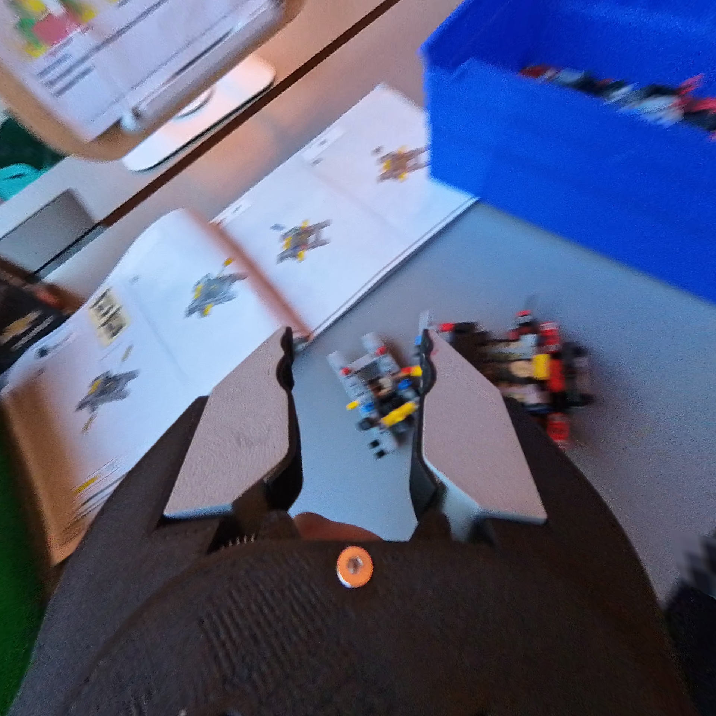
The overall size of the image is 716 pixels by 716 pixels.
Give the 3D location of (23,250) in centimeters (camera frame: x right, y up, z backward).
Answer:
(-40.9, 13.2, -36.7)

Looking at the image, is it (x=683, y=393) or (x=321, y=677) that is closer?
(x=321, y=677)

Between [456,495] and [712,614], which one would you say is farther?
[712,614]

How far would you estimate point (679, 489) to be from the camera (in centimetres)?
19.1

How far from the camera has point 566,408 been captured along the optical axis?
0.709 ft

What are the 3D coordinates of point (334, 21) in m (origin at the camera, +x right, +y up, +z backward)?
(-0.033, 0.473, -0.422)

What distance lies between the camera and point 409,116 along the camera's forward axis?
33.1 centimetres

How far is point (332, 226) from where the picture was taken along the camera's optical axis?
0.30 meters

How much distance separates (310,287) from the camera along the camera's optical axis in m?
0.28

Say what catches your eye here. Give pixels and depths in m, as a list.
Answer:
- grey tabletop [523, 279]: 0.254 m

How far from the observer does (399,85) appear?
0.36 metres

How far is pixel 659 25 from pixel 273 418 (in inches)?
16.96

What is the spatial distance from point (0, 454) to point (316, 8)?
67.3 centimetres

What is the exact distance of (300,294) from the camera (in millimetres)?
280

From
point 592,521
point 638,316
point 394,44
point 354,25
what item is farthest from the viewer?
point 354,25

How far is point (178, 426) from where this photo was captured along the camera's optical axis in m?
0.08

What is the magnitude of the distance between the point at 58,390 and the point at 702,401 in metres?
0.53

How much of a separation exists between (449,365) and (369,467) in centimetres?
14.6
